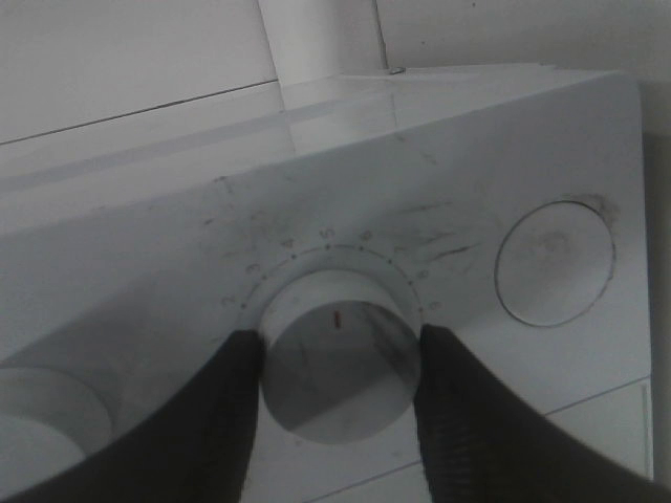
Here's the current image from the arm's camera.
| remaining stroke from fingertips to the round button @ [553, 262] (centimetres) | 2.9 |
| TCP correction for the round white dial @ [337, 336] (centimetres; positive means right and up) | (+0.0, +1.0) |
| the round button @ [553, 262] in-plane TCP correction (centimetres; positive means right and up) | (+6.0, +1.3) |
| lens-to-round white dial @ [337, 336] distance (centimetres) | 11.4 |
